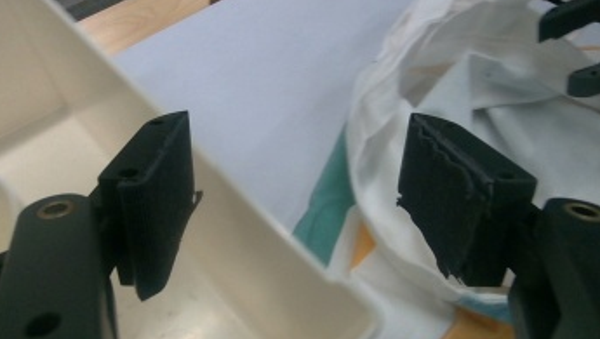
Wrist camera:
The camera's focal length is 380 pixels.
* **shallower of the spot at pixel (129, 167) and the spot at pixel (531, 89):** spot at pixel (129, 167)
* **closer one (the spot at pixel (14, 122), the spot at pixel (117, 40)):** spot at pixel (14, 122)
* **true distance the spot at pixel (451, 115) to the spot at pixel (599, 32) (centimetres):** 27.2
* **range offset the spot at pixel (599, 32) behind the spot at pixel (451, 115) (centimetres):** 14.6
* **the spot at pixel (70, 113) camera distance (centimetres):** 29.0
* **distance the spot at pixel (70, 113) to the spot at pixel (117, 40) (centimetres):** 12.8
